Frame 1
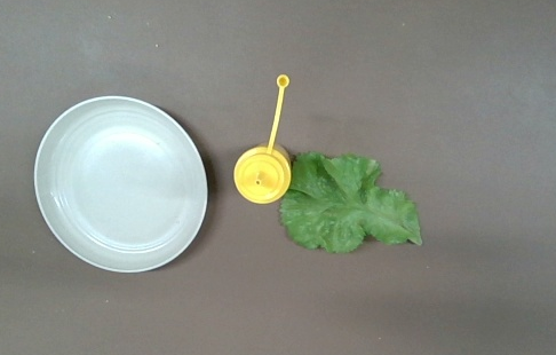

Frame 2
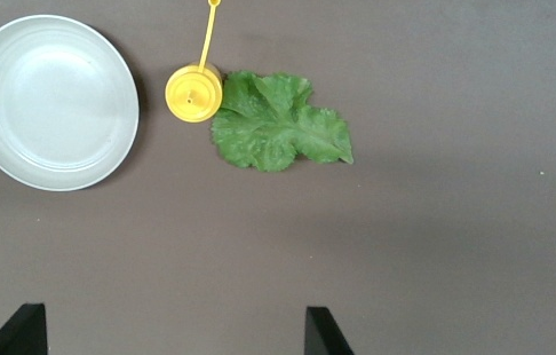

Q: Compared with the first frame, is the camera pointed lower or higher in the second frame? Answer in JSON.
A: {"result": "lower"}
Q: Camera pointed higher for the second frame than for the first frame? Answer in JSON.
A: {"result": "no"}
